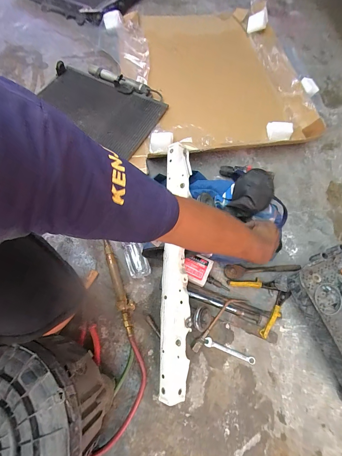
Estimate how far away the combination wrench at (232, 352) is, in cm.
66.8
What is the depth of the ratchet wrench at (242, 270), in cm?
74.2
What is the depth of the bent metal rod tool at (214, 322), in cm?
69.0
